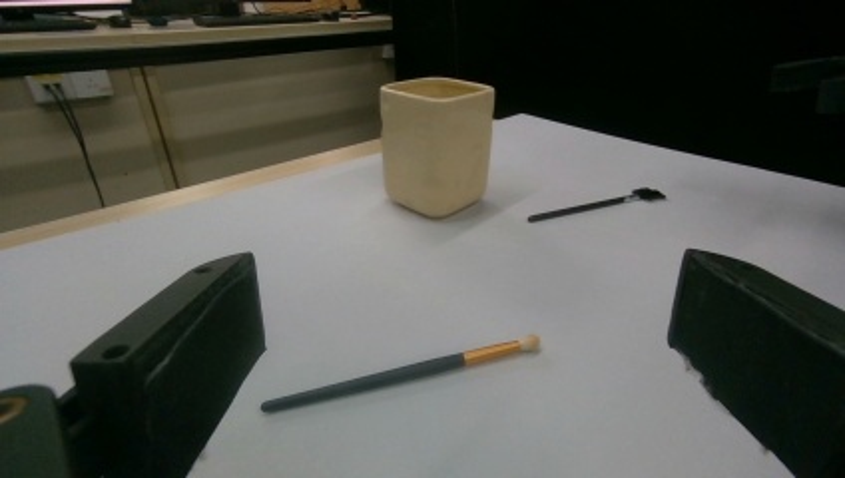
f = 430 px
### Can you estimate how wide the cream square cup actually is?
(a) 0.050m
(b) 0.098m
b

### Estimate how far the cream square cup near (437,144) lies from the orange ferrule near (491,353) in the physical scene.
(a) 0.375m
(b) 0.184m
b

### What's the z-distance of the cream square cup from the camera?
(a) 0.357m
(b) 0.079m
(c) 0.037m
(d) 0.168m
a

### In this picture, how far from the camera is the orange ferrule?
(a) 0.114m
(b) 1.151m
(c) 0.533m
(d) 0.246m
d

